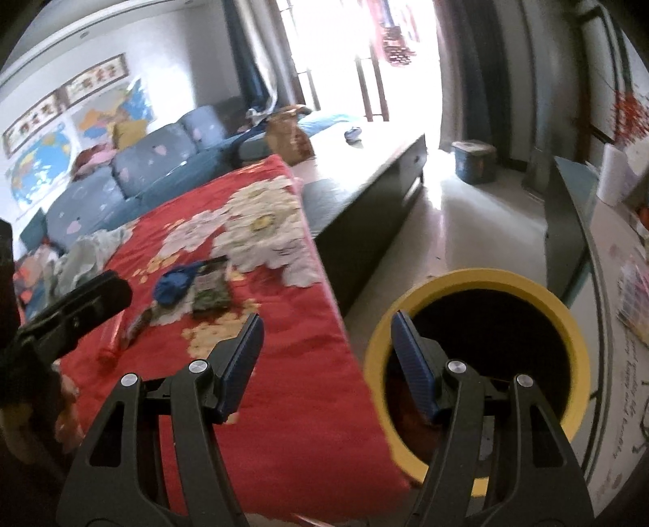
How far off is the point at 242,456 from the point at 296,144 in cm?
111.2

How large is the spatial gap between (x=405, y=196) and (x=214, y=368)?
1242 mm

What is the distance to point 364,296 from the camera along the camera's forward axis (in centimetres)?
97.6

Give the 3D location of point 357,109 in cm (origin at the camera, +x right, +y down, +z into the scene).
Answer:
(34.3, -155.0, 226.3)

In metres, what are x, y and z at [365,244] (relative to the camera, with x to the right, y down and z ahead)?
(0.146, -0.048, 0.882)

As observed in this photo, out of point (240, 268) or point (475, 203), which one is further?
point (475, 203)

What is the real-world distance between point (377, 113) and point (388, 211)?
5.638ft

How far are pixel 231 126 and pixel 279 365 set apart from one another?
3128 millimetres

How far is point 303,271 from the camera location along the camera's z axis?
0.884ft

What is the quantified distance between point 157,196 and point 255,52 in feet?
6.034

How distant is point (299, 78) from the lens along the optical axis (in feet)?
7.466

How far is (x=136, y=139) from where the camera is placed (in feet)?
6.566

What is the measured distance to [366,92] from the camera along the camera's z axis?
201.6 centimetres

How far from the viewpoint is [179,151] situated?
2235 millimetres

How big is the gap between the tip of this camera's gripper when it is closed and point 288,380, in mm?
81

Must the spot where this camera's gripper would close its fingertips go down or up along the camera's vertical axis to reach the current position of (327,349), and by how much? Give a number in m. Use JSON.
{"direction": "down", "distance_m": 0.038}

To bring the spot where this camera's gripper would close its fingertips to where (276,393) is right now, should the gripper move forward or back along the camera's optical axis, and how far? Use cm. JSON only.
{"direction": "forward", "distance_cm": 4.1}

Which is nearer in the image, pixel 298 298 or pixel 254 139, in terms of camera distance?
pixel 298 298

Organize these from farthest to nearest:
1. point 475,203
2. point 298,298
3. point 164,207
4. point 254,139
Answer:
point 254,139
point 475,203
point 164,207
point 298,298

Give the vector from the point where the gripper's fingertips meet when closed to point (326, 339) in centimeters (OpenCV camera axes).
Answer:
(0.1, 3.1, 7.1)

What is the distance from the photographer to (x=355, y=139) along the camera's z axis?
1186 millimetres

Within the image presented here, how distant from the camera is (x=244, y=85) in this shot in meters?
2.205

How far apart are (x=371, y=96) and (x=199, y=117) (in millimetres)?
1968

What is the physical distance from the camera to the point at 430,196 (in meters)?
1.438

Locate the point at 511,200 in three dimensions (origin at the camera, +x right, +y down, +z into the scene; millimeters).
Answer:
(1176, -359, 1217)

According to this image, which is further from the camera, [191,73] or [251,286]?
[191,73]

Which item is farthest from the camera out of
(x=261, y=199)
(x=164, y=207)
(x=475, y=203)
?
(x=475, y=203)
